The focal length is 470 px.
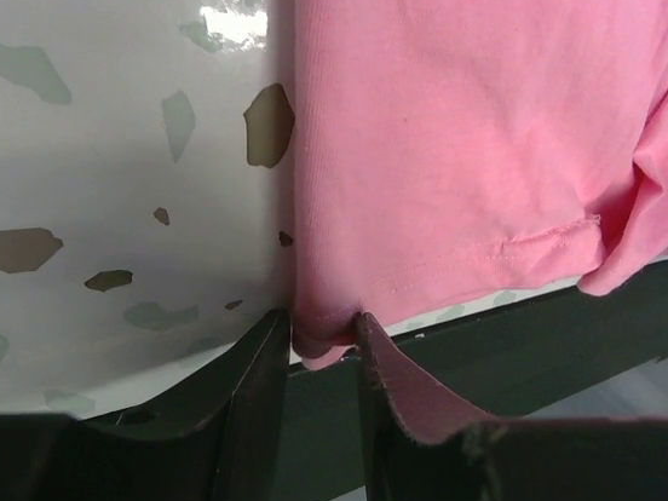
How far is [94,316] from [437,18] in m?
0.110

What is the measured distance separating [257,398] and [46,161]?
0.062 metres

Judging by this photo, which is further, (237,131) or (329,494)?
(329,494)

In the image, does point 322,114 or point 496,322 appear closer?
point 322,114

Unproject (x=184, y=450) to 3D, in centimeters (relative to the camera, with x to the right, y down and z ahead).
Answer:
(-1.6, 2.2, 5.2)

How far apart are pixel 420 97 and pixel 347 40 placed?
1.05 inches

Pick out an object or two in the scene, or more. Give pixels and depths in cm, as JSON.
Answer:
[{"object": "pink t-shirt", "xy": [460, 126], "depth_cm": 12.8}]

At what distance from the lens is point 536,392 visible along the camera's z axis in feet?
0.971

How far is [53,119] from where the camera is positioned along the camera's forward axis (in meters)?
0.089

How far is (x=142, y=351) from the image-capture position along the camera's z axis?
0.441 feet

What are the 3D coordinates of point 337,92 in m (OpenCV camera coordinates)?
(0.001, -0.035, 0.104)

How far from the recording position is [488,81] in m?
0.122

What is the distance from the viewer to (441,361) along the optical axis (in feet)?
0.707

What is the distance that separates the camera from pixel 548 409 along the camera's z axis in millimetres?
325

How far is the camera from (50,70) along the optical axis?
84 mm

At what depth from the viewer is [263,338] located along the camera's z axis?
0.378 feet

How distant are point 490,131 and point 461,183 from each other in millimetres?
17
